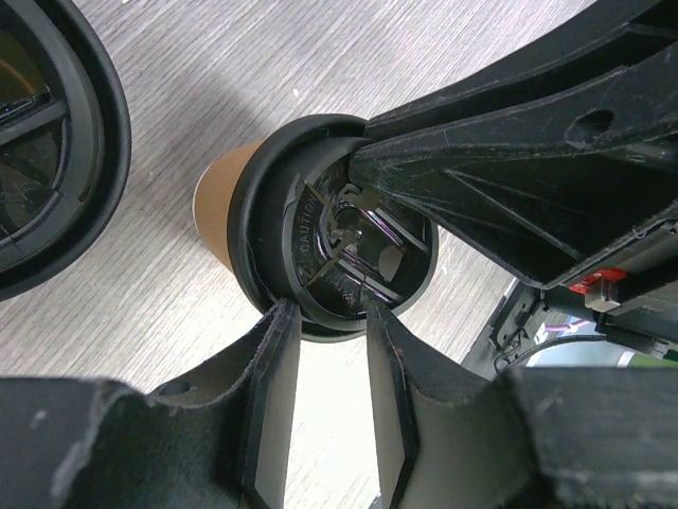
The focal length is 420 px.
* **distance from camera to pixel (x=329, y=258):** 14.8 cm.
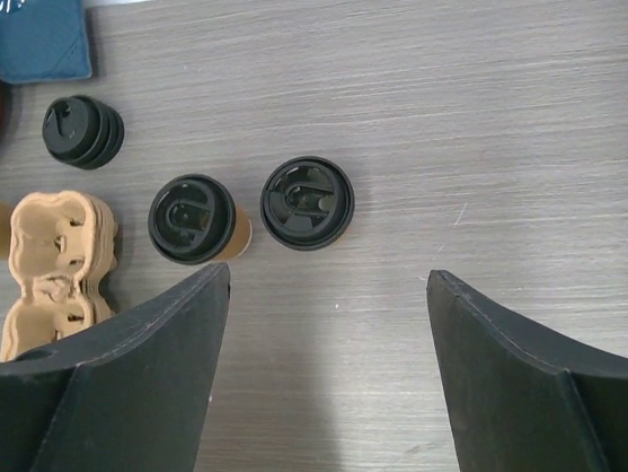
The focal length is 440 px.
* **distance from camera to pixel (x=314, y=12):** 54.7 cm.
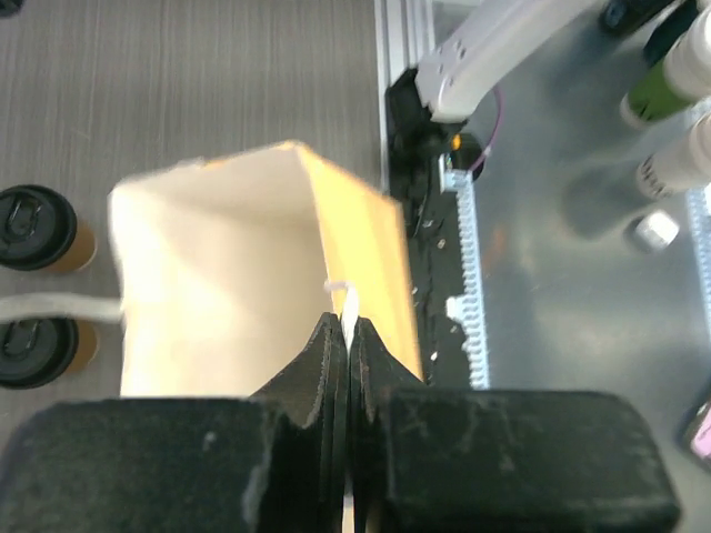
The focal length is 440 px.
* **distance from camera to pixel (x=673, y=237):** 63.3 cm.
